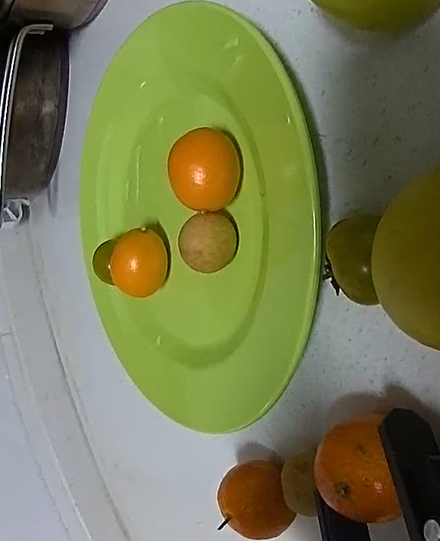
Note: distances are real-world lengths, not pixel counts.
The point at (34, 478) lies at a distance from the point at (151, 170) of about 37.6 centimeters.
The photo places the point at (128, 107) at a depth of 27.2 centimeters.
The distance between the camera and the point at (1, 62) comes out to 34.9 centimeters.
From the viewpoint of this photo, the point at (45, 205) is 47.8 centimeters away.
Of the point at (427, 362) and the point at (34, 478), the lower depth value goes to the point at (427, 362).
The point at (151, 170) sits 27.0 centimeters from the camera.
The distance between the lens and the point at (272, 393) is 18.4 centimeters.
